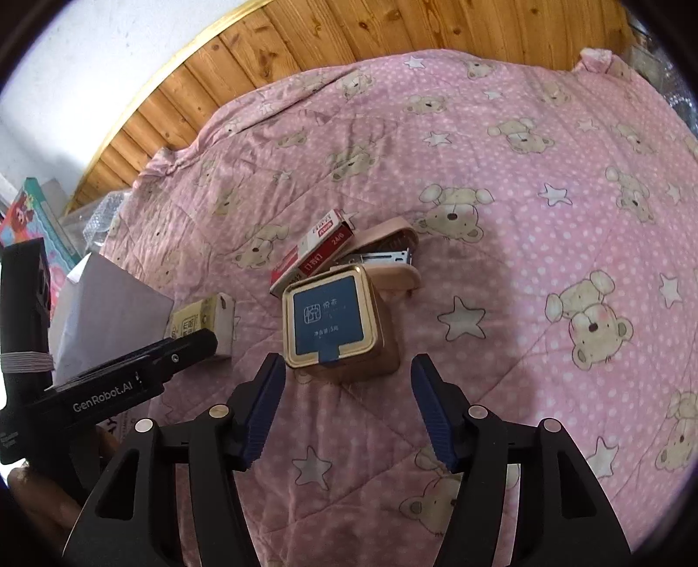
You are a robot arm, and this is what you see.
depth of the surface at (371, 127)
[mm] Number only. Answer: 271
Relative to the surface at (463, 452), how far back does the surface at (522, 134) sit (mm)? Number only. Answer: 126
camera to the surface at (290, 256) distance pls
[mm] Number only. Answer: 193
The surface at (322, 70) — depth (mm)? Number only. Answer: 325
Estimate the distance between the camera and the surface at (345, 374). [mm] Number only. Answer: 138
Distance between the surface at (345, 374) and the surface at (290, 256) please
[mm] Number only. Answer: 97
